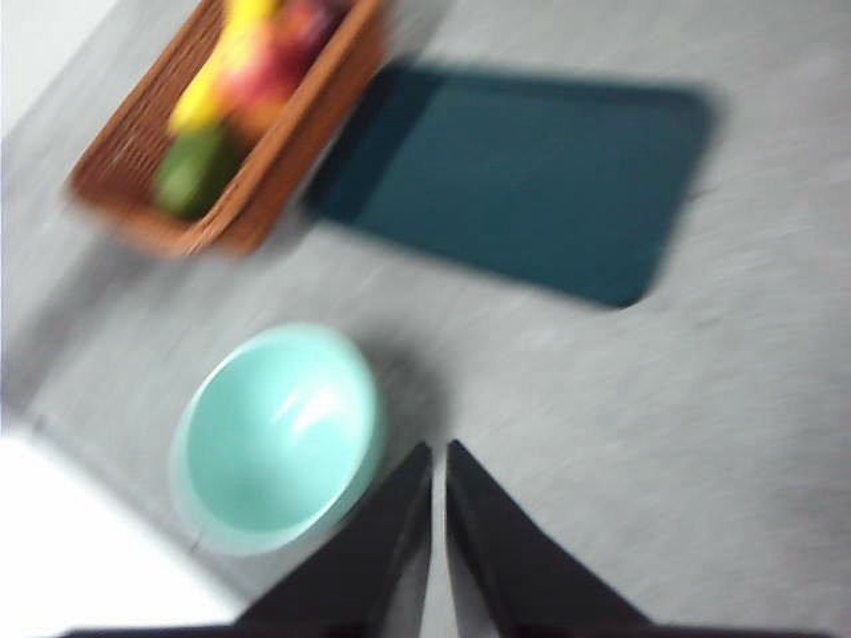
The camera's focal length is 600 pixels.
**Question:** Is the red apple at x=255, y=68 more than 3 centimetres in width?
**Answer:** yes

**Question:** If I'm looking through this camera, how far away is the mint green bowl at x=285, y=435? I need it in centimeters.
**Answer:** 38.4

